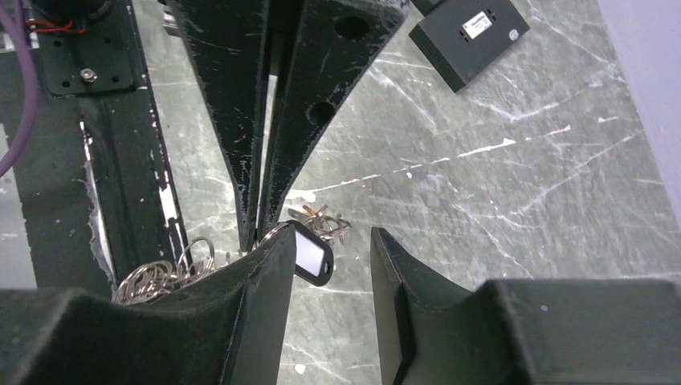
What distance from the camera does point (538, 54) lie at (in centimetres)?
52.5

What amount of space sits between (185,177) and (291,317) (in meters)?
0.177

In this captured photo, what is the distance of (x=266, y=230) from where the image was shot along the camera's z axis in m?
0.139

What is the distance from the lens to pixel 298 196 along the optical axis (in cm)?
37.7

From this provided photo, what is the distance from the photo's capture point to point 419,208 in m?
0.419

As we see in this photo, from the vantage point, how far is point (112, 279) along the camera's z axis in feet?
1.013

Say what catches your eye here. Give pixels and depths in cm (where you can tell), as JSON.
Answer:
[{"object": "black-headed key", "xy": [309, 260]}, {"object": "bench", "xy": [523, 201], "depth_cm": 46.9}, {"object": "silver keys", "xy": [321, 219], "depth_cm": 38.0}, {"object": "black rail", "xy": [121, 201], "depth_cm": 32.3}]

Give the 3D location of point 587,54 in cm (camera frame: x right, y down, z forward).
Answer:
(39.1, -22.1, 56.0)

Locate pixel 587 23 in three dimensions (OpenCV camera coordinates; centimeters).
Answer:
(40.0, -27.8, 57.3)

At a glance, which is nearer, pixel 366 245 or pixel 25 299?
pixel 25 299

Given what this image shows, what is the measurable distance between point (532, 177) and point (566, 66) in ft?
0.670

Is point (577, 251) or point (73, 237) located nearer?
point (73, 237)

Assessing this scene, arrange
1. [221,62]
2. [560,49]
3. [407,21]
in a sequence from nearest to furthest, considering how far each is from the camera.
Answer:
[221,62], [407,21], [560,49]

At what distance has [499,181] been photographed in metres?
0.462

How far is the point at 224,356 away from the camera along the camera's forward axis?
0.063 meters

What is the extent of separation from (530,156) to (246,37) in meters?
0.495

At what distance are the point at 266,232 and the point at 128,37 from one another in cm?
32.7

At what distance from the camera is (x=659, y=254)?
532 mm
